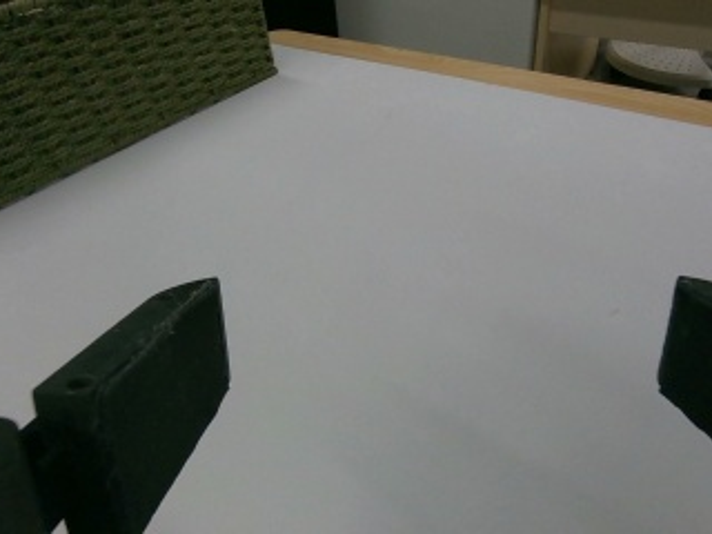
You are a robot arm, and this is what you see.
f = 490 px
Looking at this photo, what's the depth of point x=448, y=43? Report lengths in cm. 154.8cm
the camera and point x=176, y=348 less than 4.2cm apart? no
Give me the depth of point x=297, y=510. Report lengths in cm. 18.4cm
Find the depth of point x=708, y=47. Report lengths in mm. 1121mm
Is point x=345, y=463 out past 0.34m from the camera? no
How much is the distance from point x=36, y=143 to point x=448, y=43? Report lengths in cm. 143.4cm
